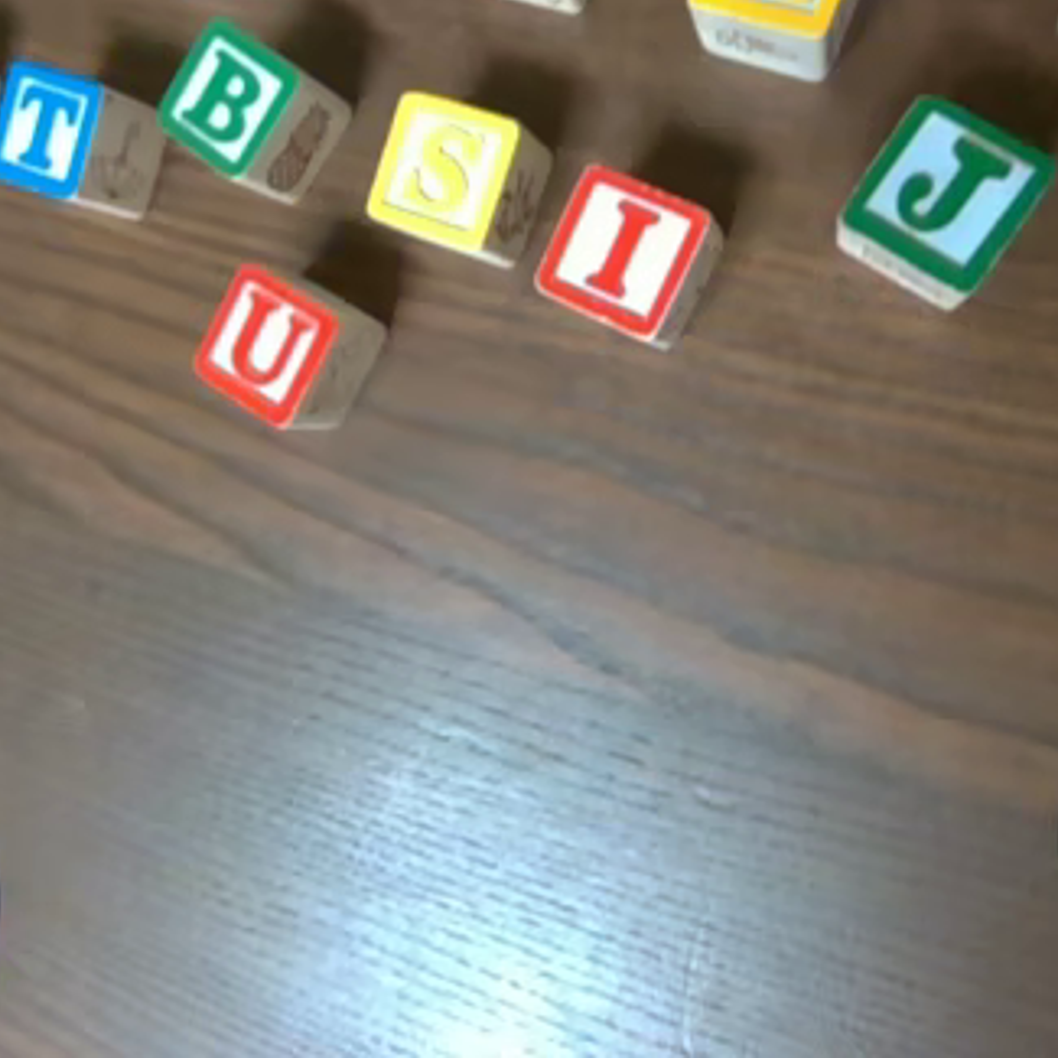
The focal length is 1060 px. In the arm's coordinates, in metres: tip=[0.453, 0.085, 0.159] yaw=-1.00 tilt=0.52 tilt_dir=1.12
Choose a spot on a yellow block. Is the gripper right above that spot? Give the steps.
Yellow block: pixel (447, 161)
Spot straight below the gripper: (696, 620)
Error right in the picture ≈ -0.051 m
Error up in the picture ≈ 0.105 m
Picture right, in the arm's axes = (cos(yaw), sin(yaw)) = (cos(-1.00), sin(-1.00)) = (0.540, -0.841)
Picture up, in the arm's axes = (-sin(yaw), cos(yaw)) = (0.841, 0.540)
Move = error right * picture right + error up * picture up = -0.051 * (0.540, -0.841) + 0.105 * (0.841, 0.540) = (0.061, 0.100) m
Goal = tip + move = (0.453, 0.085) + (0.061, 0.100) = (0.514, 0.185) m
Length of the move = sqrt(0.061^2 + 0.100^2) = 0.117 m
Lined up (within 0.02 m)? 0.117 >= 0.02, so no
